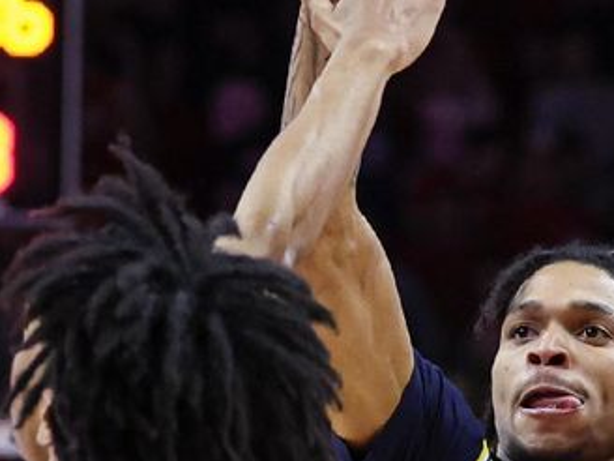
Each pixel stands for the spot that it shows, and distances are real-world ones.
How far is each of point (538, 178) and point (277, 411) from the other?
53.2 feet

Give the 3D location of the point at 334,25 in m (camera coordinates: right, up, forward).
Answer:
(0.04, 0.28, 6.37)

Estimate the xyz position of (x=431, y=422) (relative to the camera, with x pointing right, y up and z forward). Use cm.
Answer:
(18, -27, 669)

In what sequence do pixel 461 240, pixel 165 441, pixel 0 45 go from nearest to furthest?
pixel 165 441, pixel 0 45, pixel 461 240

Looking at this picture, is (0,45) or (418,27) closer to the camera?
(418,27)

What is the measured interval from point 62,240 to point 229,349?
1.60 ft

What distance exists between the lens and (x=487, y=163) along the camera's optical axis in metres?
21.7

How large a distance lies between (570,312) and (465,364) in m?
12.0

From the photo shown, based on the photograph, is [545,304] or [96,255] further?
[545,304]

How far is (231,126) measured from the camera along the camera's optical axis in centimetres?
2236

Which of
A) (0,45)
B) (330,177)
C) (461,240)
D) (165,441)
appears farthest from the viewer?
(461,240)

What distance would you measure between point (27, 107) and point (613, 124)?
9595 millimetres

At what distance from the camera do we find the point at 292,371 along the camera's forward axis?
501 cm

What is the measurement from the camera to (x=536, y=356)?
6.60m

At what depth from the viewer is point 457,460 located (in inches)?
264

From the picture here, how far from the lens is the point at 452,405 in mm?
6759

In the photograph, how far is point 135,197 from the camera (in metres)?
5.24

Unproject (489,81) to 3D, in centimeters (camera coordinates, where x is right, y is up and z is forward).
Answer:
(90, 73, 2307)

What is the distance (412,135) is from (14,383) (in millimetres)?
17364

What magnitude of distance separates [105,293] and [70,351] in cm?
7

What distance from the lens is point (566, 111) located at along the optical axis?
877 inches

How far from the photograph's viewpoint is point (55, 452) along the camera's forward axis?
508cm

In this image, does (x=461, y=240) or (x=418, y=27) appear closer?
(x=418, y=27)
